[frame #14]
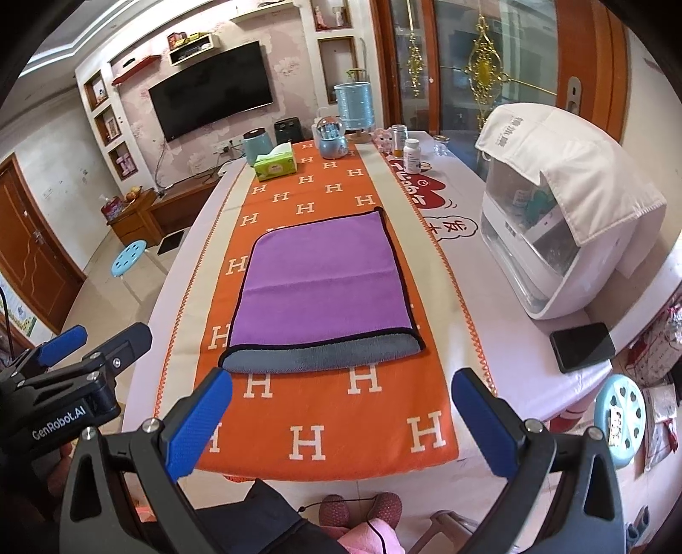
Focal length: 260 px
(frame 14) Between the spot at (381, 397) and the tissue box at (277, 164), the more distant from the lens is the tissue box at (277, 164).
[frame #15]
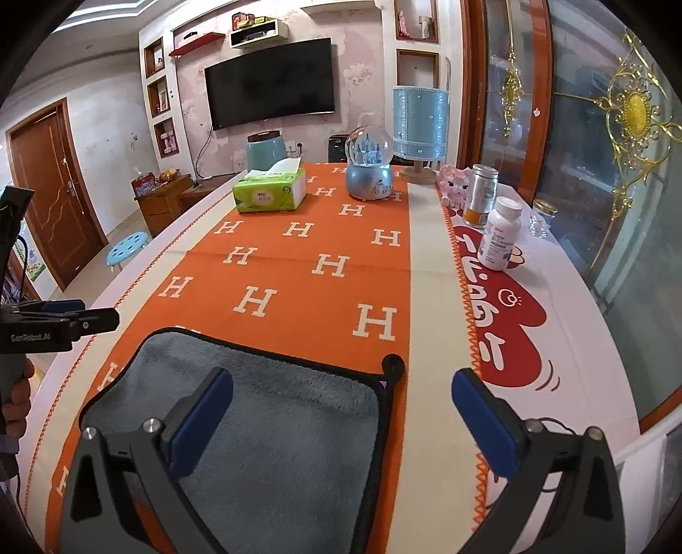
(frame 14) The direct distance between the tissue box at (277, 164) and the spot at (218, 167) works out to 1.83 meters.
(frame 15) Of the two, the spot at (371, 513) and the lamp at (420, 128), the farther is the lamp at (420, 128).
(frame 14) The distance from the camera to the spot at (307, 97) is 1.78 meters.
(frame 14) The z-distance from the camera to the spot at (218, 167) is 2.09 meters.
